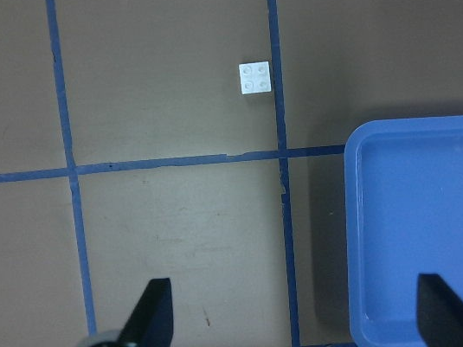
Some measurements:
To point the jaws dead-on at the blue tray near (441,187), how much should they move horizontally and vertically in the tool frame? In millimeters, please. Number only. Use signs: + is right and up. (192, -29)
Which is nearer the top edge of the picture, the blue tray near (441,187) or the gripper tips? the blue tray near (441,187)
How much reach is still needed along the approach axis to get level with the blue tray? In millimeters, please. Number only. 297
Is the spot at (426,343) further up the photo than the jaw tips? no
